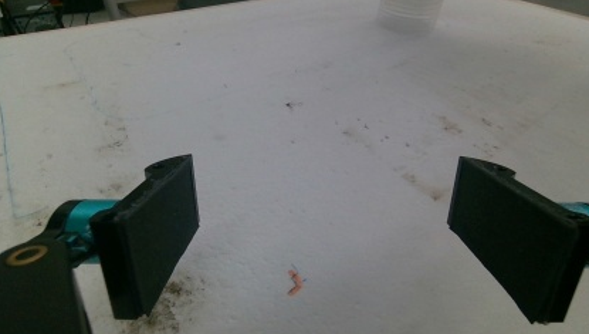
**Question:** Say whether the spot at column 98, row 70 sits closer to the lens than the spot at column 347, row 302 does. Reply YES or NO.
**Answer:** NO

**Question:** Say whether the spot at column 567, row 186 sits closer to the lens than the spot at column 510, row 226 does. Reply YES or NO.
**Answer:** NO

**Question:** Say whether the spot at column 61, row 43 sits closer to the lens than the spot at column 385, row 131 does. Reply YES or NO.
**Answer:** NO

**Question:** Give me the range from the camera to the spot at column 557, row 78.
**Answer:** Roughly 0.291 metres

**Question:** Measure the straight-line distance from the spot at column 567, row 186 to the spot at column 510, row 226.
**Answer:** Roughly 0.150 metres

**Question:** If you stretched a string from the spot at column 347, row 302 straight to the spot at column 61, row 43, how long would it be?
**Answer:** Roughly 0.349 metres

